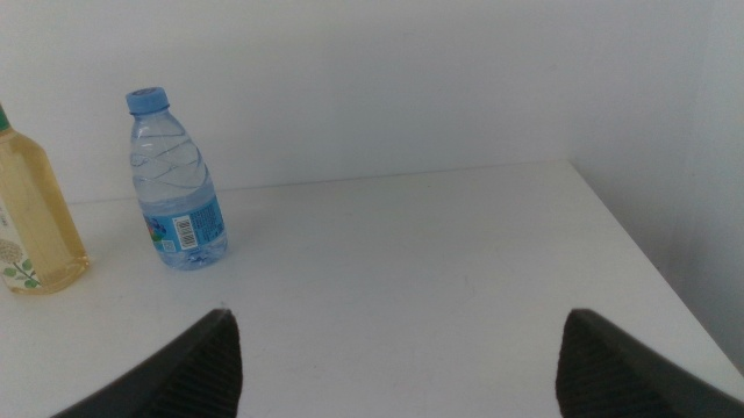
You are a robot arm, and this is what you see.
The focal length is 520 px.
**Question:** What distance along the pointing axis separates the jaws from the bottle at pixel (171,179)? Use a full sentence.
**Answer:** The fingertips would draw even with the bottle at pixel (171,179) after a forward move of 13.3 inches.

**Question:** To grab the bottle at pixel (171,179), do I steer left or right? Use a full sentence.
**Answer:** To bring the tool in line with the bottle at pixel (171,179), nudge it left.

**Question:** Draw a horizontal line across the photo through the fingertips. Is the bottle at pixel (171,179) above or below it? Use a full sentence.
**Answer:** The bottle at pixel (171,179) appears above the fingertips in the photo.

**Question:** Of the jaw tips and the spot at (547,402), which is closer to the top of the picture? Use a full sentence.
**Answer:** The jaw tips are closer to the top edge than the spot at (547,402).

